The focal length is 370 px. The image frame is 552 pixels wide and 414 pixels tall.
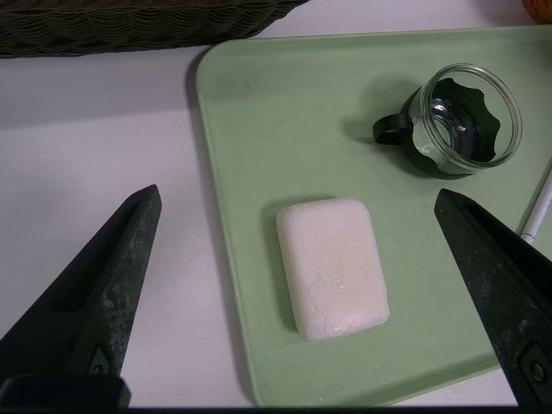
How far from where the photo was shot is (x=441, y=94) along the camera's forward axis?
0.898 feet

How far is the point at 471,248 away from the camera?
0.103m

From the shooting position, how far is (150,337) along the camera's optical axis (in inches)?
9.00

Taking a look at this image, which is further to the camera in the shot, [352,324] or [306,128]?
[306,128]

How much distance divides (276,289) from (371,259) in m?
0.065

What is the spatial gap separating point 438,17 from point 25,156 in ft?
1.165

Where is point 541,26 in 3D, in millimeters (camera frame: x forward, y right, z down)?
(351, 250, -169)

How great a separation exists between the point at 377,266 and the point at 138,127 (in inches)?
7.34

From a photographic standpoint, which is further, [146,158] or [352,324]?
[146,158]

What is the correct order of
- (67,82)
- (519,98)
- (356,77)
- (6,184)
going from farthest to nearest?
(519,98)
(356,77)
(67,82)
(6,184)

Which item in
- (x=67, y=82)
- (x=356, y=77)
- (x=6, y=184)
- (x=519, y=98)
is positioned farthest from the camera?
(x=519, y=98)

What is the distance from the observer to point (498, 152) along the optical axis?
0.260 meters

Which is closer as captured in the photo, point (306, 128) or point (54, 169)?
point (54, 169)

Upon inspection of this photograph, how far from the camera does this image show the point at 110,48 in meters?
0.251

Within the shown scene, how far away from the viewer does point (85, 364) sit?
69 millimetres

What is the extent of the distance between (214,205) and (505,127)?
21.3 cm

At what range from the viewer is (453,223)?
0.114 meters

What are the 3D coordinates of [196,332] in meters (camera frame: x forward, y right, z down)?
(0.235, -0.051, 0.080)

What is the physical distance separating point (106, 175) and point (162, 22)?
103mm

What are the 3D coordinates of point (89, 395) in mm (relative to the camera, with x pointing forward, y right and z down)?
(56, -29, 29)

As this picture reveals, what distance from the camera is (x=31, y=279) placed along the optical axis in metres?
0.220

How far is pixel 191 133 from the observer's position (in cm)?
26.2

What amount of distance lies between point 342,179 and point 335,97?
6.7cm
